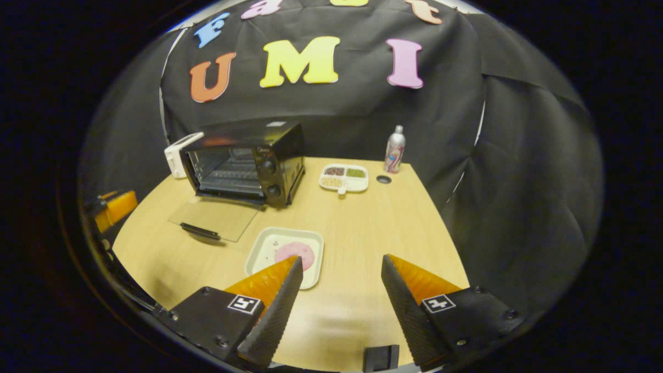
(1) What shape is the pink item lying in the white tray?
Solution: Roughly round and flat
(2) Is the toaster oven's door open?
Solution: Yes, it's open
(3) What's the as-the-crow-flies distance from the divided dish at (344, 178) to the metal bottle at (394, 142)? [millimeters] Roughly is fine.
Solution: 226
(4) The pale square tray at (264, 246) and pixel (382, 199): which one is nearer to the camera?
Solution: pale square tray at (264, 246)
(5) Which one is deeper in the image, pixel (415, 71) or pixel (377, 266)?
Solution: pixel (415, 71)
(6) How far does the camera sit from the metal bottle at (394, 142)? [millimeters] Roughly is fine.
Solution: 560
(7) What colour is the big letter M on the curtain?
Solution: Yellow
